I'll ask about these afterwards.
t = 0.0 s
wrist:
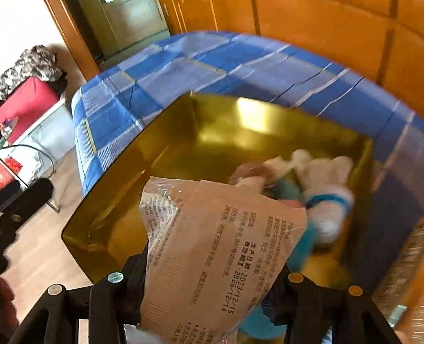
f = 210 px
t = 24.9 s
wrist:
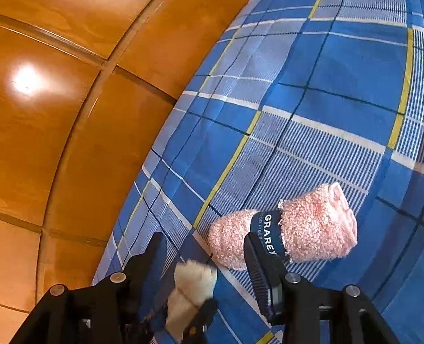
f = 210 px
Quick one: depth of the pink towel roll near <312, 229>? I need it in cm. Approximately 12 centimetres.
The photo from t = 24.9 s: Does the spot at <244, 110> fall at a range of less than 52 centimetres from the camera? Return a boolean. True
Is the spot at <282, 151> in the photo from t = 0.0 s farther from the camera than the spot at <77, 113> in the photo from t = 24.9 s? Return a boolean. False
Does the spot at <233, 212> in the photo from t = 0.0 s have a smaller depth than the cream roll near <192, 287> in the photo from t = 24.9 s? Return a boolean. True
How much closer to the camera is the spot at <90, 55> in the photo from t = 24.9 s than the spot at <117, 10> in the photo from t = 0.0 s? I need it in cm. 194 centimetres.
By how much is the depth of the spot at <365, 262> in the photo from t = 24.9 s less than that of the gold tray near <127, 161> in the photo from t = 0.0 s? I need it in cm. 15 centimetres.
